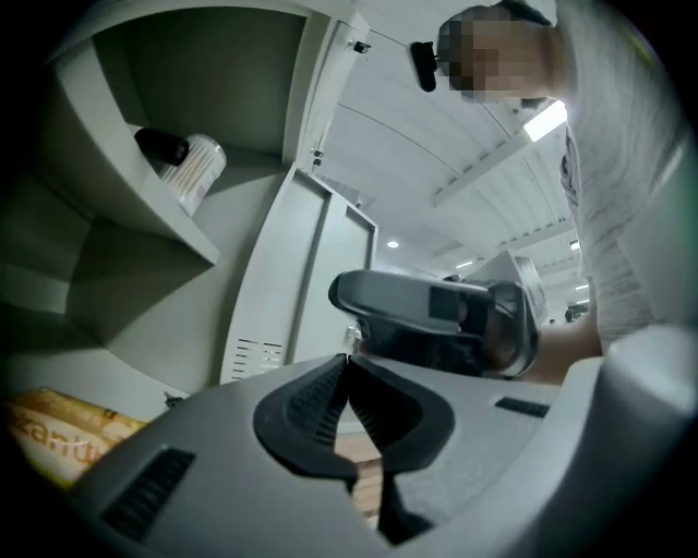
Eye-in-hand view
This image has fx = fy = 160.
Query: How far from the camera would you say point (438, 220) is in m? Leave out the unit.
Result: 2.22
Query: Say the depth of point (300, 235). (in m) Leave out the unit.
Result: 0.28
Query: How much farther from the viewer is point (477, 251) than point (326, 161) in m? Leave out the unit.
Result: 1.15
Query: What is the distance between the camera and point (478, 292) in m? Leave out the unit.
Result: 0.09
